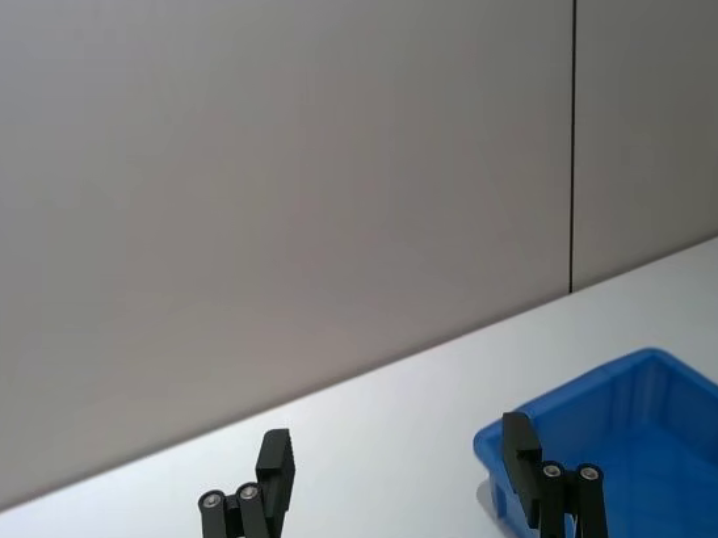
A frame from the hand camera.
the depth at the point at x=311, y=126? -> 42.6 centimetres
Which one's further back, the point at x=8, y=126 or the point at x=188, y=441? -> the point at x=188, y=441
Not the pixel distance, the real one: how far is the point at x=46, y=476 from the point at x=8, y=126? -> 30.6 centimetres
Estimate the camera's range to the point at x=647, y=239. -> 61.0 centimetres
